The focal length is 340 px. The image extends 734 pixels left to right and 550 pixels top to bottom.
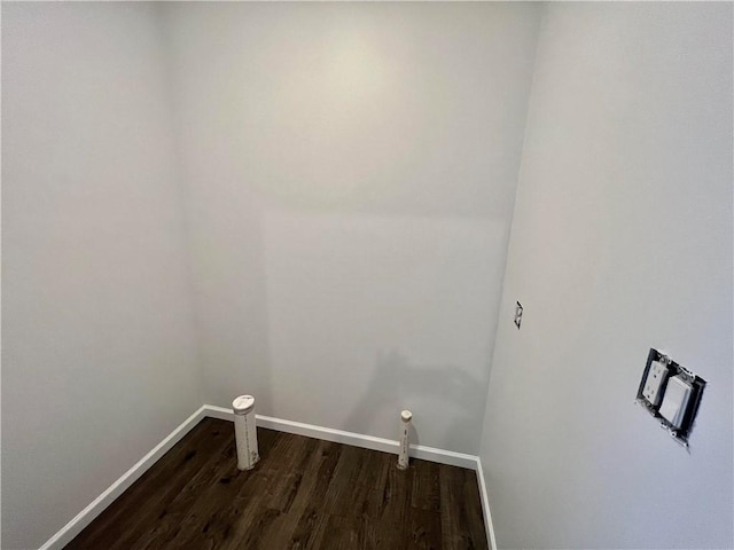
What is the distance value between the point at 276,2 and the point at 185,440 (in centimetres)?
245

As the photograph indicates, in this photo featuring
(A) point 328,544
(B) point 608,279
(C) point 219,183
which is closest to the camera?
(B) point 608,279

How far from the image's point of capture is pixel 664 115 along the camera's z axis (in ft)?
1.96

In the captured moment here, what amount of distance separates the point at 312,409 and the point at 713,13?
220 cm

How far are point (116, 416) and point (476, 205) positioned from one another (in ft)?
6.66

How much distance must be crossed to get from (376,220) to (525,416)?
1.07 meters

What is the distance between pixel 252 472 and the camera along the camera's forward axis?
6.16 ft

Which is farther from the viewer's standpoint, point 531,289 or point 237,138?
point 237,138

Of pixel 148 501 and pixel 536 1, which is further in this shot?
pixel 148 501

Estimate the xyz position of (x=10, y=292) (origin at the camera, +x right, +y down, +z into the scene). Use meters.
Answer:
(-1.26, 0.06, 1.19)

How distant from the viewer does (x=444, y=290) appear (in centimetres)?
173

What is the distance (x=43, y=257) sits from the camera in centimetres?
128

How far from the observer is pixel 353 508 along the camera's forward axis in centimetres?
169

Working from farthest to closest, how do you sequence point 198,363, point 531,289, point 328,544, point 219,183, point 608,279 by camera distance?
1. point 198,363
2. point 219,183
3. point 328,544
4. point 531,289
5. point 608,279

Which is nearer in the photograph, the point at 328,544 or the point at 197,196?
the point at 328,544

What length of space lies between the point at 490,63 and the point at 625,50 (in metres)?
0.80

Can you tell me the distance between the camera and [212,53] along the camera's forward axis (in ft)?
5.49

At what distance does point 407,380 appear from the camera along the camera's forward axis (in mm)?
1897

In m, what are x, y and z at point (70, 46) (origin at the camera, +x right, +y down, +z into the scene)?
(-1.14, -0.88, 1.29)

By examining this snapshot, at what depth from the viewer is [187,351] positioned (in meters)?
2.09

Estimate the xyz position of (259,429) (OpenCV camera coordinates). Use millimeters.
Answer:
(-707, 1017, 2215)

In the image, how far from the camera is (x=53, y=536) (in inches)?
55.5

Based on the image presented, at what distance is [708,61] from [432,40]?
1194 mm
